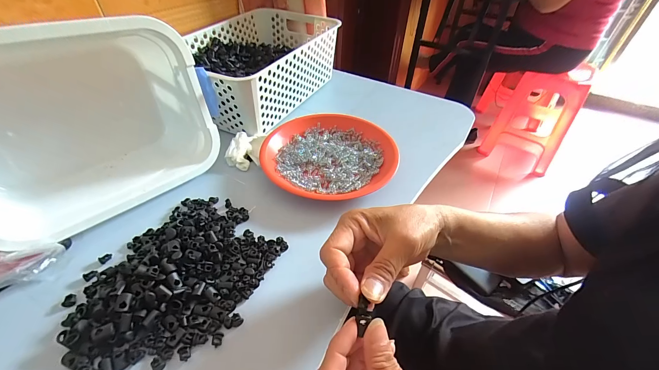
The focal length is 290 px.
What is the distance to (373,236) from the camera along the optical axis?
0.253 m

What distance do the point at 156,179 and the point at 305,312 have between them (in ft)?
0.836

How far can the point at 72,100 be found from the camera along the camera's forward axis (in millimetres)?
401

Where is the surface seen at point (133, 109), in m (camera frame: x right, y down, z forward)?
(-0.291, -0.113, 0.431)

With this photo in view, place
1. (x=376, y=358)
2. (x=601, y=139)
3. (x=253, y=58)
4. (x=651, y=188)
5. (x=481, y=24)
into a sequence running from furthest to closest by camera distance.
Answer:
(x=601, y=139) > (x=481, y=24) > (x=253, y=58) > (x=651, y=188) > (x=376, y=358)

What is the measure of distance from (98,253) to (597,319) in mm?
504

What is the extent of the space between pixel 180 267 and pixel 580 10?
4.672 ft

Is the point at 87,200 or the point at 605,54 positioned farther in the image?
the point at 605,54

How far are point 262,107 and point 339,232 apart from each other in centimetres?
27.6

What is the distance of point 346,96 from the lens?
58.6 centimetres

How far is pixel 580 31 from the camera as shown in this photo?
105.3 cm

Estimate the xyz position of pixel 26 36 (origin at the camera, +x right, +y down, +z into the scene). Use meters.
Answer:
(-0.273, -0.134, 0.261)

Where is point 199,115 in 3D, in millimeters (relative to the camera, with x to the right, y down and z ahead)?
(-175, -94, 391)

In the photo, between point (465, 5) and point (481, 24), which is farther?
point (465, 5)

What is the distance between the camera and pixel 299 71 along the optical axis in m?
0.493

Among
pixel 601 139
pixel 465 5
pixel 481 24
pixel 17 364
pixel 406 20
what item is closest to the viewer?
pixel 17 364

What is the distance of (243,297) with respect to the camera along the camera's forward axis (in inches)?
11.07

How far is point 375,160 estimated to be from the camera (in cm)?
42.5

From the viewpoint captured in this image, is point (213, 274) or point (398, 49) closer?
point (213, 274)

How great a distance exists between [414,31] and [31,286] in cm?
160.0

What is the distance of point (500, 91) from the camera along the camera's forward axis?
5.345 ft

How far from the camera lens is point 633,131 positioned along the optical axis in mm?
1722

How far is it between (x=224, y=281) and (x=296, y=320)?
0.268ft
